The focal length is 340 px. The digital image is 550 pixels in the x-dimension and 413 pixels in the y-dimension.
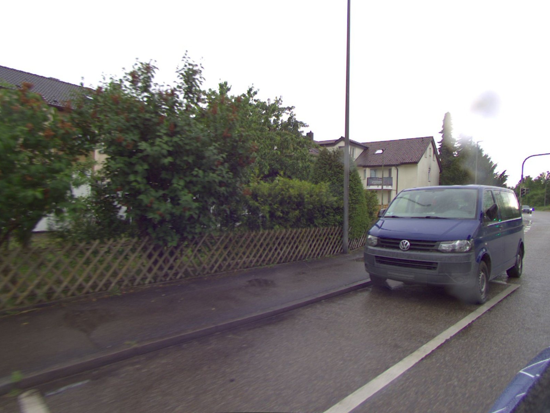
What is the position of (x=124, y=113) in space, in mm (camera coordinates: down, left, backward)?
(-1419, 2394, -5294)

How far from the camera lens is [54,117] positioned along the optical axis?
17.0 ft

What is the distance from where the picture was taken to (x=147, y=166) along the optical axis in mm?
5964

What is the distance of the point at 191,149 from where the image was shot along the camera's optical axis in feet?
19.1

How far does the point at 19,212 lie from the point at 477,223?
23.4 feet

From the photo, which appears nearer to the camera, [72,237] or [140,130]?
[72,237]

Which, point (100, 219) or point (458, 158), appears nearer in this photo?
point (100, 219)

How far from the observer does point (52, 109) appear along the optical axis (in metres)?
4.97

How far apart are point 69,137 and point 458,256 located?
6.38 metres

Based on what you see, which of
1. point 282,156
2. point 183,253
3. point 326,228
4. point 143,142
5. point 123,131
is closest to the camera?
point 123,131

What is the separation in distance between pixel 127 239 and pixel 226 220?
2407 millimetres

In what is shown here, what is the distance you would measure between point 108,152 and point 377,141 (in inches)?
1816

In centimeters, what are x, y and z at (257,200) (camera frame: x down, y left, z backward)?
(-15, 43, -839)

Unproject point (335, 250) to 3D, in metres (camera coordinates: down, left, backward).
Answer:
(1.23, -1.77, -10.18)

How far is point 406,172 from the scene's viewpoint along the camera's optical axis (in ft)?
134

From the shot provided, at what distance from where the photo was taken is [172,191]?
19.0 ft

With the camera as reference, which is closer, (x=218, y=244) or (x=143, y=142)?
(x=143, y=142)

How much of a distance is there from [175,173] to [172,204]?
2.70 feet

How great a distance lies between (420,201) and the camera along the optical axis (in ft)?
25.1

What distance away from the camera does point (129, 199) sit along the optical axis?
5.63 meters

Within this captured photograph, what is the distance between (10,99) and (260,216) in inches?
218

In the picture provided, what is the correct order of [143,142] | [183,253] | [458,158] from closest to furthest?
[143,142], [183,253], [458,158]

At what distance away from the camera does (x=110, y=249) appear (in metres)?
6.24
